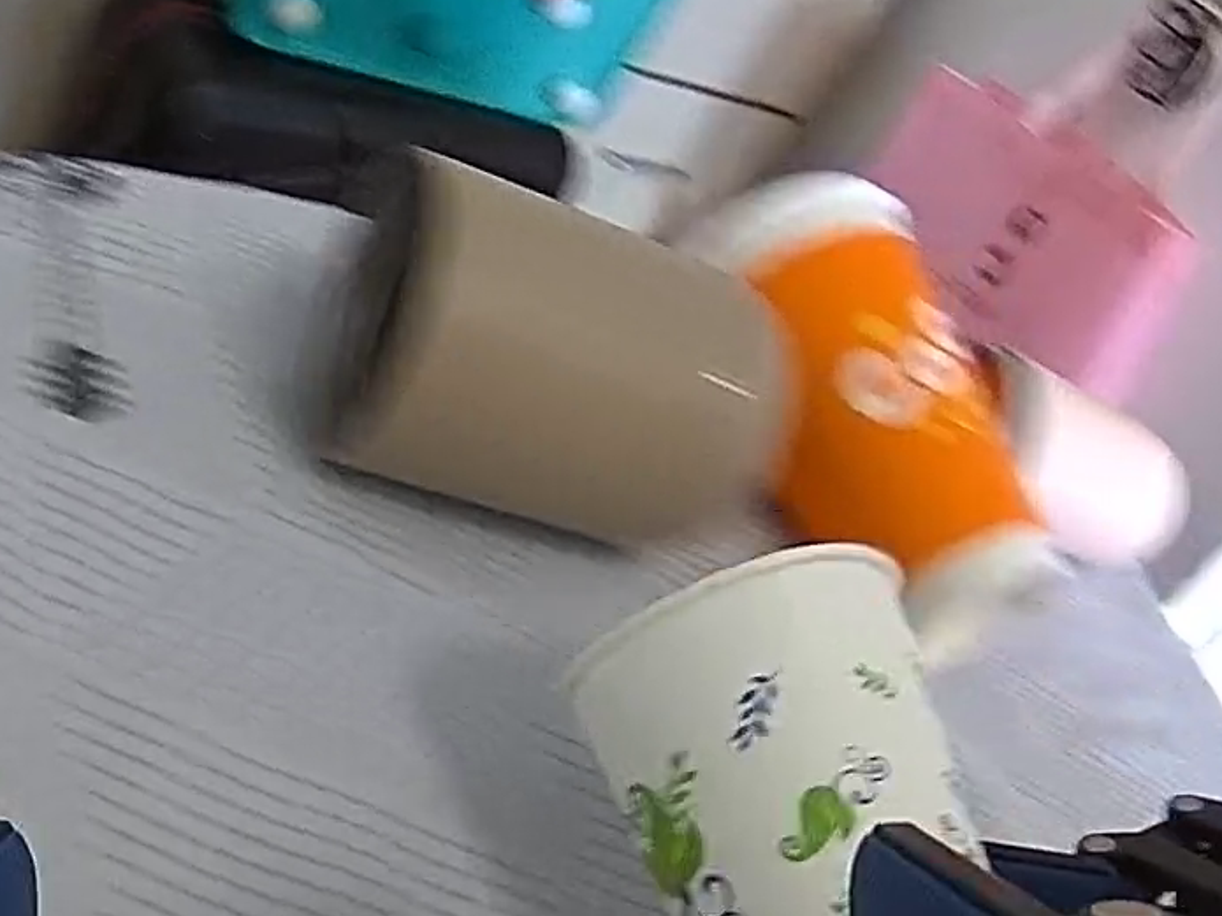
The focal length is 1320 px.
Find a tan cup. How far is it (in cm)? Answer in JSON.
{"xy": [528, 359], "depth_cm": 28.1}
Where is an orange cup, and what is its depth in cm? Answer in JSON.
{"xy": [901, 463], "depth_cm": 35.2}
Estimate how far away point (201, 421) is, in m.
0.308
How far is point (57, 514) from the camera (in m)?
0.270
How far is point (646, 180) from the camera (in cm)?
133.0
